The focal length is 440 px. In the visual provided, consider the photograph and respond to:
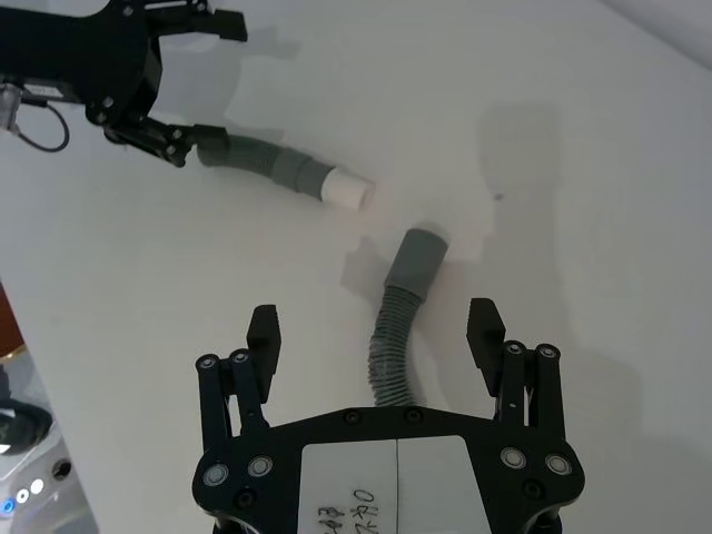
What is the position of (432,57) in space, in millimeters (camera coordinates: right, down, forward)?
(56, -158, 328)

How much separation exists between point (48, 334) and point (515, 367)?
0.354m

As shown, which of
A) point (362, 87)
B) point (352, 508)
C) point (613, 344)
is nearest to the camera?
point (352, 508)

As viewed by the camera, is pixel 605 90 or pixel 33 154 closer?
pixel 605 90

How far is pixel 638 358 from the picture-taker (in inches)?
9.18

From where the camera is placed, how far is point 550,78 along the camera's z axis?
0.984 feet

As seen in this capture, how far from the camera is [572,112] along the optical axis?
0.945 ft

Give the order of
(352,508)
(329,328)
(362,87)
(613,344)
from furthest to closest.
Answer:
(362,87)
(329,328)
(613,344)
(352,508)

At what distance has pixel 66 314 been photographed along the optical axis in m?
0.340

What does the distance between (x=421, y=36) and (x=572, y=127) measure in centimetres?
13.6

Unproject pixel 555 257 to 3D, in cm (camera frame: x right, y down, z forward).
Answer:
(11.9, -0.5, 26.2)

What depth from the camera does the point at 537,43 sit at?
0.312 meters

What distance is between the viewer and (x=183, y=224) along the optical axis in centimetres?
33.3

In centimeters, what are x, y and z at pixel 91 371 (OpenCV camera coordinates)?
(-19.8, 7.8, 32.2)

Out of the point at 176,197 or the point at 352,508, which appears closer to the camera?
the point at 352,508

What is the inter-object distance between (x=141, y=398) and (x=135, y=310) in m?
0.065

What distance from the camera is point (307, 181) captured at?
0.297m

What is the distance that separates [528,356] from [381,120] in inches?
8.78

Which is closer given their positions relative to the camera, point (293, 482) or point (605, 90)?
point (293, 482)

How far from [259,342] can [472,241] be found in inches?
6.54

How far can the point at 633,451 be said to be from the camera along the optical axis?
0.715ft

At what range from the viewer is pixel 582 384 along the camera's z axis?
0.234m

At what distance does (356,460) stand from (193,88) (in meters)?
0.357
